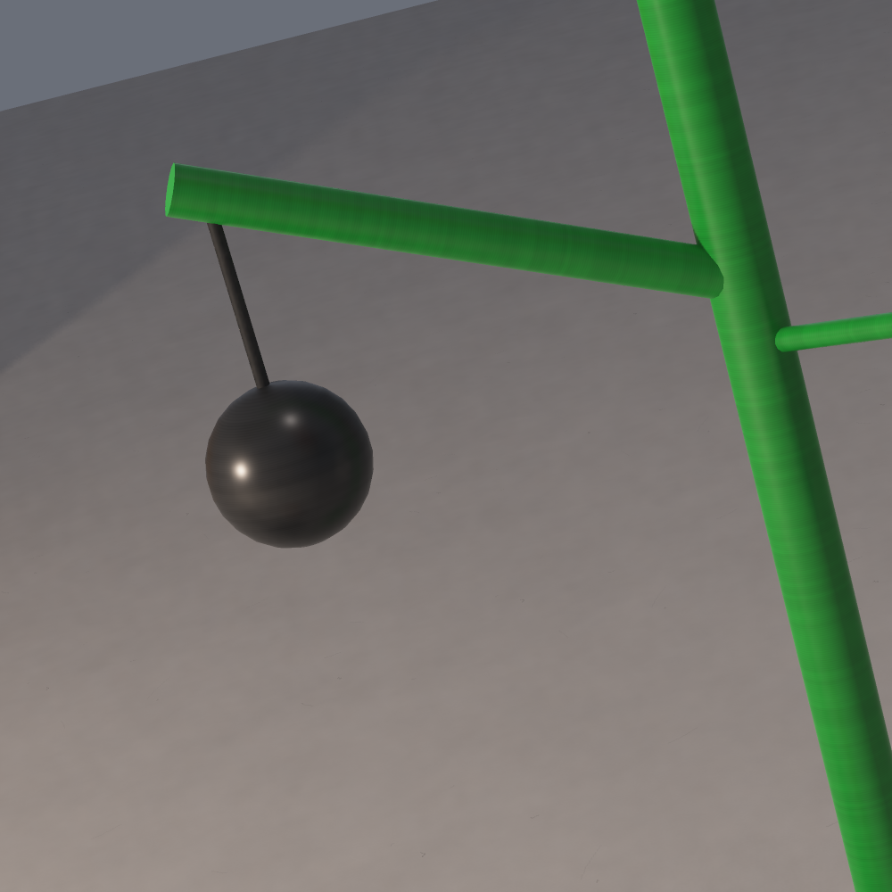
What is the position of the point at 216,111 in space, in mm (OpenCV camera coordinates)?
(-391, -569, 4062)

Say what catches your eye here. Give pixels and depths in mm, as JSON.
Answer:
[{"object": "ball", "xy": [289, 464], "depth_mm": 587}]

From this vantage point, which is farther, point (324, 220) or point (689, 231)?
point (689, 231)

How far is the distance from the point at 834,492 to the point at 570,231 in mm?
860

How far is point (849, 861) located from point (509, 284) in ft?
5.126

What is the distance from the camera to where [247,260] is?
2.676 metres

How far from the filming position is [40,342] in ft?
8.368

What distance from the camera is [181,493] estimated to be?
1829mm

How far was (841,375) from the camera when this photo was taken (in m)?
1.662

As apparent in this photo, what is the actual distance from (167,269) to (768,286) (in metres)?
2.185

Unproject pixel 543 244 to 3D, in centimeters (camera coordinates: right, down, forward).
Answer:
(2.5, -5.1, 60.4)

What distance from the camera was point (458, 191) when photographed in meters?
2.734

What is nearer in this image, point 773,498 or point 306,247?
point 773,498

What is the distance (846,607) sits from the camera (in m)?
0.642

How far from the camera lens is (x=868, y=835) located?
2.163 ft

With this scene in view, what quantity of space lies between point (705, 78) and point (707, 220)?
0.121 feet

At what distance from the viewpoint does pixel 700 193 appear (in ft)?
2.002

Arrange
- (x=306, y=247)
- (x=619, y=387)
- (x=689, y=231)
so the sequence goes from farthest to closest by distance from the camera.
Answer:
(x=306, y=247) → (x=689, y=231) → (x=619, y=387)
